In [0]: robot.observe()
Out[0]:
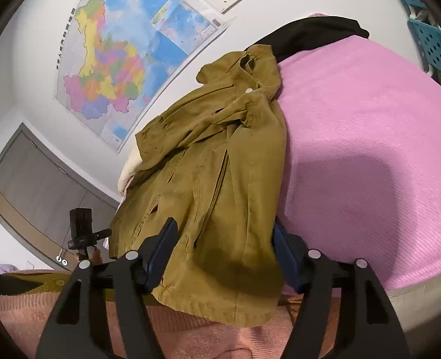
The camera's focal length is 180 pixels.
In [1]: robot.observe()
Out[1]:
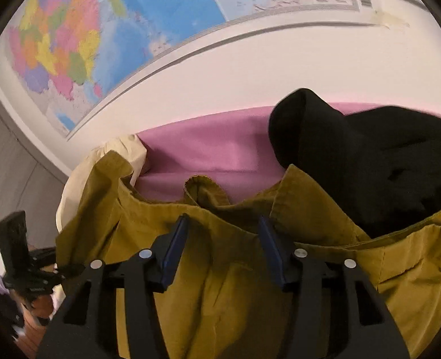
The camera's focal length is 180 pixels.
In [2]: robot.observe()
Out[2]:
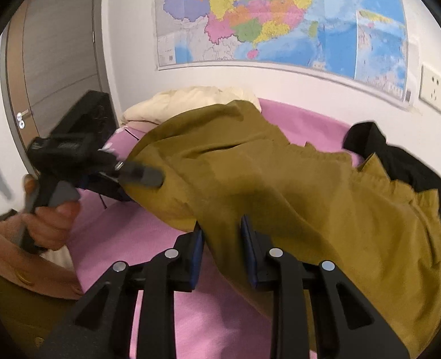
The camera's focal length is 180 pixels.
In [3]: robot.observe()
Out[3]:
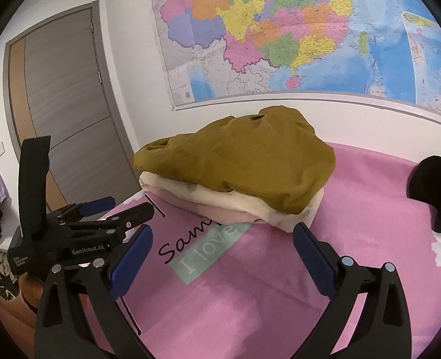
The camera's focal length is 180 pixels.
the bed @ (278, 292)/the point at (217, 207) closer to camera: bed @ (278, 292)
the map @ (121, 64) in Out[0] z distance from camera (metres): 0.501
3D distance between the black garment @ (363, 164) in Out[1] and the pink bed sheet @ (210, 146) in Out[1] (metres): 0.202
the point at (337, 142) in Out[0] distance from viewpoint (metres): 0.122
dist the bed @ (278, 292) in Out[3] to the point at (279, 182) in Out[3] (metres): 0.126
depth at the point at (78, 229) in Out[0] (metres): 0.334
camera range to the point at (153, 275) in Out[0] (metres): 0.071
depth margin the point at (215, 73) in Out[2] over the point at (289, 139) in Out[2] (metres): 0.149
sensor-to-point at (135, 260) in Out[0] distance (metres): 0.070
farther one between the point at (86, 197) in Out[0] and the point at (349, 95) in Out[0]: point at (86, 197) in Out[0]
